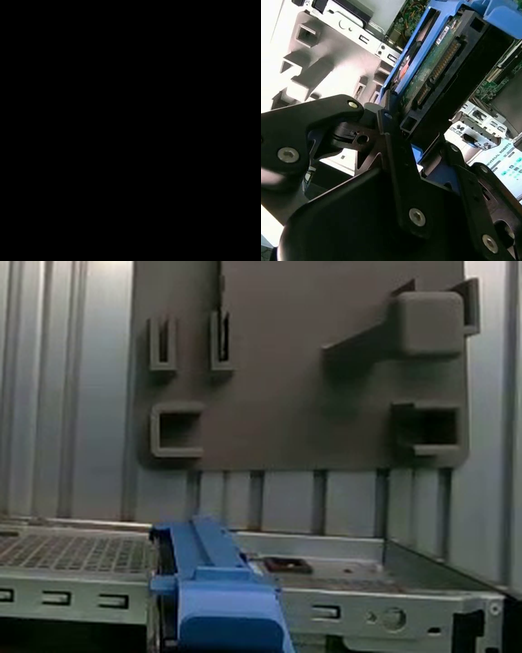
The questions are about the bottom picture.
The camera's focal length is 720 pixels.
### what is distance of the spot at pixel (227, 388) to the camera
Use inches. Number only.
17.5

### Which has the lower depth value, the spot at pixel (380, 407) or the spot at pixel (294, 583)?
spot at pixel (294, 583)

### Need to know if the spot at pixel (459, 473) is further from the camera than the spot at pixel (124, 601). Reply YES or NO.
YES

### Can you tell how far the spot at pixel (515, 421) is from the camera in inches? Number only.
18.8

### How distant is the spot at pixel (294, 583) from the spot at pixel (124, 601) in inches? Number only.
3.1

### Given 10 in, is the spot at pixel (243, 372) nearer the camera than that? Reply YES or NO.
NO

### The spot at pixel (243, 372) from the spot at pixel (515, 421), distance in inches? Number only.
7.0

